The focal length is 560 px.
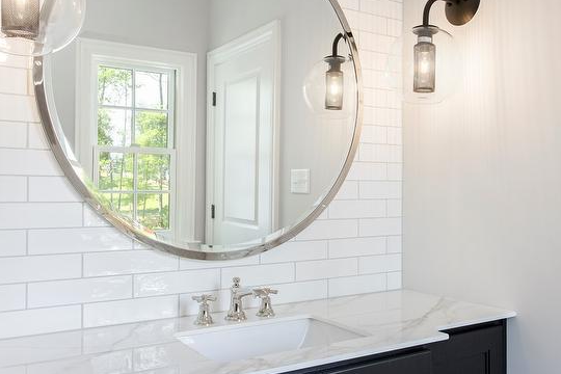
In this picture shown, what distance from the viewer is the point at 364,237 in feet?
6.70

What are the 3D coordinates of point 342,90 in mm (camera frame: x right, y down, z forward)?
(221, -343, 1974)

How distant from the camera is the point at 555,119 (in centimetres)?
155

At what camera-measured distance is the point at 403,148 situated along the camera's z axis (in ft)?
7.00

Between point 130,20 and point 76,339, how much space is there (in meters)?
0.88

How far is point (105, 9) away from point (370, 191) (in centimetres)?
109

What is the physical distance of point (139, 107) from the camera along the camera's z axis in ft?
5.19

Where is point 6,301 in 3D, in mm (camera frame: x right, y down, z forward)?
(-701, 294, 1450)

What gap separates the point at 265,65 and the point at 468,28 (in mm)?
698

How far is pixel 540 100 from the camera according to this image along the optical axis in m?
1.60

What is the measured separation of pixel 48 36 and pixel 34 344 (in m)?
0.75

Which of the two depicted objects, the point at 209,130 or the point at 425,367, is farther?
the point at 209,130

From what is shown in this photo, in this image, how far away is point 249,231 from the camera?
1.78 meters

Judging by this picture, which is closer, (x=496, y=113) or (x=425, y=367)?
(x=425, y=367)

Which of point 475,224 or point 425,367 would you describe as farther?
point 475,224

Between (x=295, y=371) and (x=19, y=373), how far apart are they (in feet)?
1.92

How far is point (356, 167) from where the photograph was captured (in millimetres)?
2024

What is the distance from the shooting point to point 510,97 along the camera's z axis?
1.69 meters

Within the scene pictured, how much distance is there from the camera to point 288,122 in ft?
6.08

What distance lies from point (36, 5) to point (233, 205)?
0.78 meters

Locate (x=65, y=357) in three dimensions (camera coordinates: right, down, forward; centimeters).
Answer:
(-49, 39, 128)
